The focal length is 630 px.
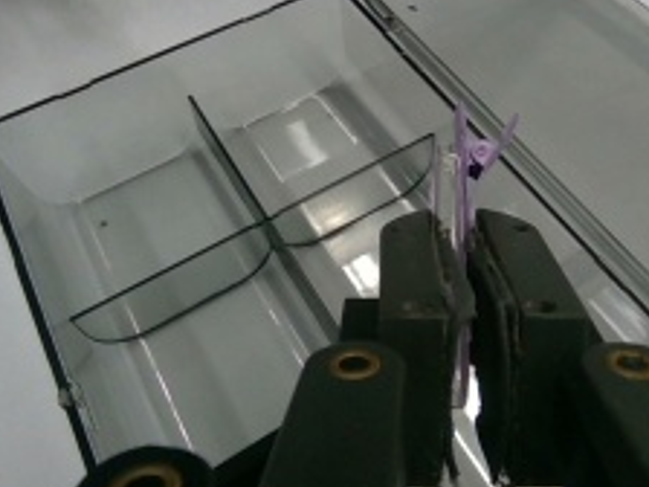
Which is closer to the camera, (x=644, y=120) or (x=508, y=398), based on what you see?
(x=508, y=398)

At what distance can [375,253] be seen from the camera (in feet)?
0.67

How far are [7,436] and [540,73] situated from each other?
0.22 m

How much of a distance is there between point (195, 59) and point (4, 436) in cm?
12.4

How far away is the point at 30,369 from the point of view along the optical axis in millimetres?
200

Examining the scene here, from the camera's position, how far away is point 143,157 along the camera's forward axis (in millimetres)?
227

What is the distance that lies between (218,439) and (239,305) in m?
0.04

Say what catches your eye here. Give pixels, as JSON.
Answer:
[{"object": "open clear box", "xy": [166, 215]}, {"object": "thin purple strip", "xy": [465, 166]}]

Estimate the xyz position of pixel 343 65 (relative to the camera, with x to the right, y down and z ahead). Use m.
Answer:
(0.008, -0.068, 0.239)

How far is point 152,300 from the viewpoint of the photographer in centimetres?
20.2

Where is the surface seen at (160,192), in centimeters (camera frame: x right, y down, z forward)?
(-5.6, -1.8, 22.7)

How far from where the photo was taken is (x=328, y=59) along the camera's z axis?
23.2 centimetres

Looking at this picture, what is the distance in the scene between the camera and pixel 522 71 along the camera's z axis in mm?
241

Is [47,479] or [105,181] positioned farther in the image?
[105,181]

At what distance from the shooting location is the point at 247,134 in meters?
0.24

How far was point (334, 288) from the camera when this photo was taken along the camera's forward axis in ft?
0.65

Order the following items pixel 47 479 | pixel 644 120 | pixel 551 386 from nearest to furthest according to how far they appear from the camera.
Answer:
pixel 551 386 < pixel 47 479 < pixel 644 120
